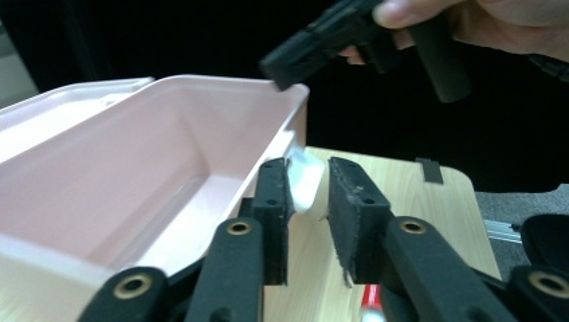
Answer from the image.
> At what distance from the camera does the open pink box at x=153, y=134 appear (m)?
0.293 m.
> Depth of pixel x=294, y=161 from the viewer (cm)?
19.5 cm.
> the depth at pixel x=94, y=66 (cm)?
114.0 cm.
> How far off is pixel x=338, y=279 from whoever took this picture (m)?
0.247 m.
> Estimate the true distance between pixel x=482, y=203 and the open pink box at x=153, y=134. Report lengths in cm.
138.2 cm.
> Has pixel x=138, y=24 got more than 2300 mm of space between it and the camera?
No.
